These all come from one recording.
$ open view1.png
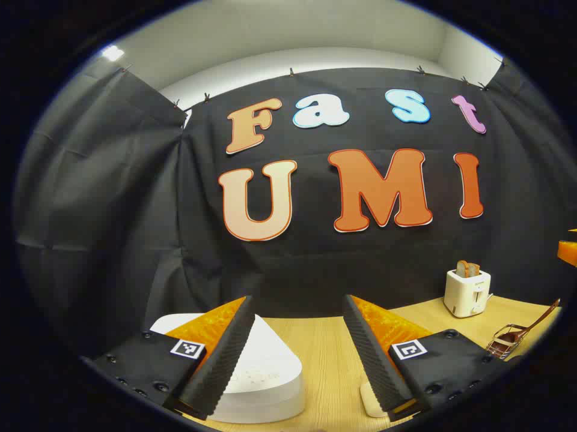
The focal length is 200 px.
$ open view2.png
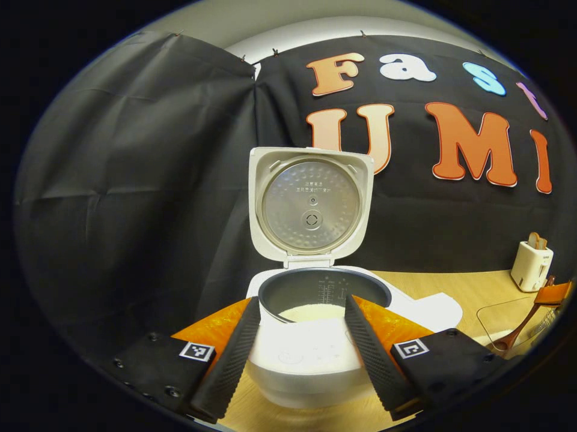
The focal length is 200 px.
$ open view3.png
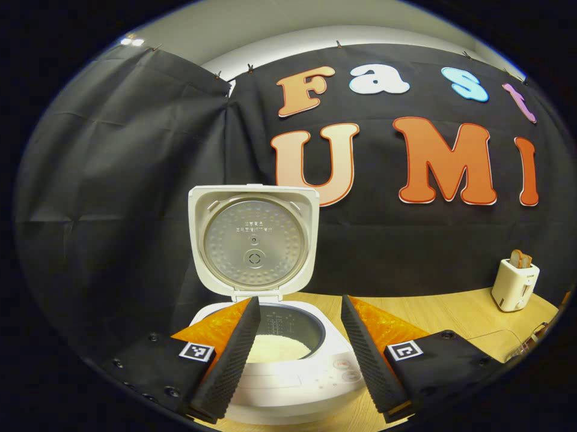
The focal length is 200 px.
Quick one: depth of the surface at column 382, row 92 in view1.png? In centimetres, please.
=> Around 68.8 centimetres
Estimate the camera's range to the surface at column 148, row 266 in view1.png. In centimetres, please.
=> Around 63.1 centimetres
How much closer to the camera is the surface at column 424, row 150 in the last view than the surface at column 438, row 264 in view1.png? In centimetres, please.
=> 10.1 centimetres
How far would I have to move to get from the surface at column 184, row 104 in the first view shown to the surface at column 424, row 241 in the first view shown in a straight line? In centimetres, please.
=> Around 191.0 centimetres
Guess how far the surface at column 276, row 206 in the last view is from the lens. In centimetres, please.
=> Around 34.9 centimetres
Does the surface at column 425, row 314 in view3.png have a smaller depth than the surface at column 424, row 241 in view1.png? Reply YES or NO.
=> YES
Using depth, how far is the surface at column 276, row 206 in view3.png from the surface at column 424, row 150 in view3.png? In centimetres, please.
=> Around 52.5 centimetres
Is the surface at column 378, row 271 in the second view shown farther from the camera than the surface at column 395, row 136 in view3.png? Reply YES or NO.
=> YES
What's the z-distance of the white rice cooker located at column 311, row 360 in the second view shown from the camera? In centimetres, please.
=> Around 8.7 centimetres
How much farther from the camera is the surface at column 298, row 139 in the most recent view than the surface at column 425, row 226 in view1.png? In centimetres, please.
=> 11.5 centimetres
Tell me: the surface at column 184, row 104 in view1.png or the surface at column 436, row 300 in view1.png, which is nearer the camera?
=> The surface at column 436, row 300 in view1.png
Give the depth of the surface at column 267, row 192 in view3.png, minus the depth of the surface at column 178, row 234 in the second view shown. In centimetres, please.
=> -24.9 centimetres
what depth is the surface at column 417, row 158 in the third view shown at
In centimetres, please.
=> Around 49.0 centimetres
